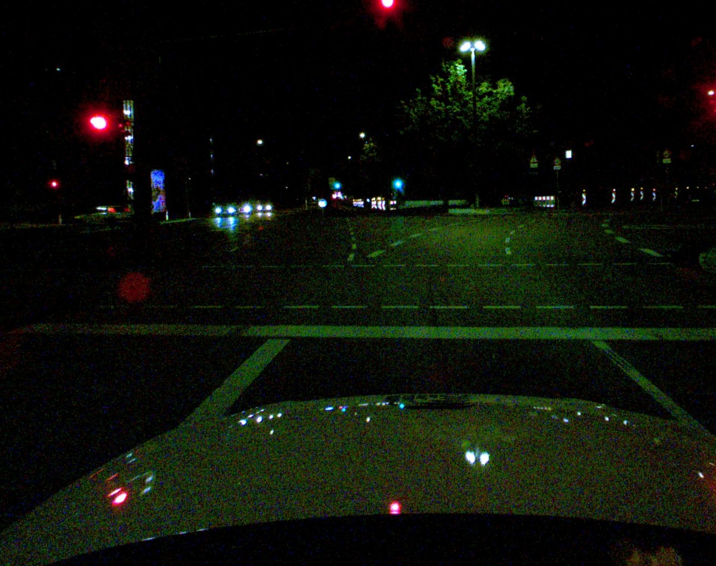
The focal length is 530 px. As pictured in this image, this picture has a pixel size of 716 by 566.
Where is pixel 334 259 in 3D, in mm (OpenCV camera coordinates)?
(-549, -577, 13130)

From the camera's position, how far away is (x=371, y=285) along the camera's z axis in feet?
30.0

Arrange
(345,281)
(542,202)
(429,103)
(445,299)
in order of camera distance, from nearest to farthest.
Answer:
1. (445,299)
2. (345,281)
3. (429,103)
4. (542,202)

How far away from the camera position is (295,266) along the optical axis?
12127 mm

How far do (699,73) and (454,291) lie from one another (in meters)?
7.25

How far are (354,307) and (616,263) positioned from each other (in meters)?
6.14

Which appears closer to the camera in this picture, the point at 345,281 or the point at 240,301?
the point at 240,301

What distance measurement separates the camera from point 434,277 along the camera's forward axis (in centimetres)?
966

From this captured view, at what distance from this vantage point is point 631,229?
17.7 m

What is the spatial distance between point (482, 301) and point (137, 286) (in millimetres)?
6253

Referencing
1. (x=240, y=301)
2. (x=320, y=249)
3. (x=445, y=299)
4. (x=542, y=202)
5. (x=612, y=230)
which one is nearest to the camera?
(x=445, y=299)

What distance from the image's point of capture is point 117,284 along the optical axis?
10.3 metres

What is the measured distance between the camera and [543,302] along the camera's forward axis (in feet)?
23.7

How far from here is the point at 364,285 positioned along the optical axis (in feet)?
30.4

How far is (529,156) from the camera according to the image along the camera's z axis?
42.6 metres

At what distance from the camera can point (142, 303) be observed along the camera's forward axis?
8.58m

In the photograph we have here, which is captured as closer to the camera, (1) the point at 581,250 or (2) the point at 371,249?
(1) the point at 581,250

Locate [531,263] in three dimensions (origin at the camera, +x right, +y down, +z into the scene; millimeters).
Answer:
(3703, -372, 11042)

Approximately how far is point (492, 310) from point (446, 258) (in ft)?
18.5

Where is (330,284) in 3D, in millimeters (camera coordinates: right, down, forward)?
(-462, 1, 9530)

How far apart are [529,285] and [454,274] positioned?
73.4 inches

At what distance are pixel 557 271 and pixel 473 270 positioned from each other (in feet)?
5.29

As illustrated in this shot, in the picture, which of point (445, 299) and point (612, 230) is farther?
point (612, 230)
